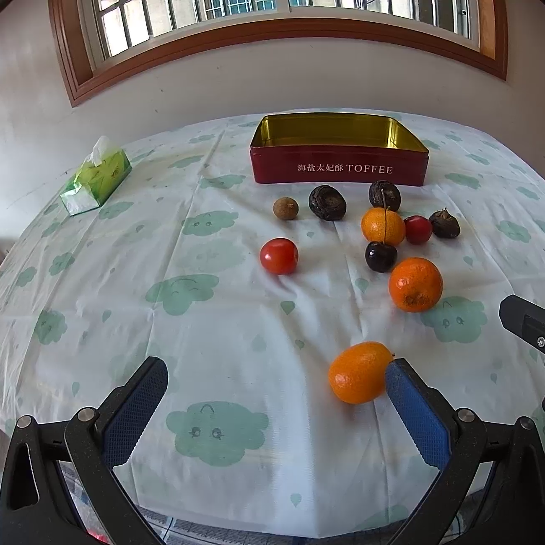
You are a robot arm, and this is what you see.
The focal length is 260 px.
Query: How much jaw opening does the red tomato at [277, 254] require?
(A) 6.2 cm (B) 1.6 cm (C) 3.1 cm (D) 0.8 cm
Result: (C) 3.1 cm
Query: Which object, the red tomato at [277, 254] or the green tissue box at [102, 171], has more distance to the camera?
(A) the red tomato (B) the green tissue box
Result: (B) the green tissue box
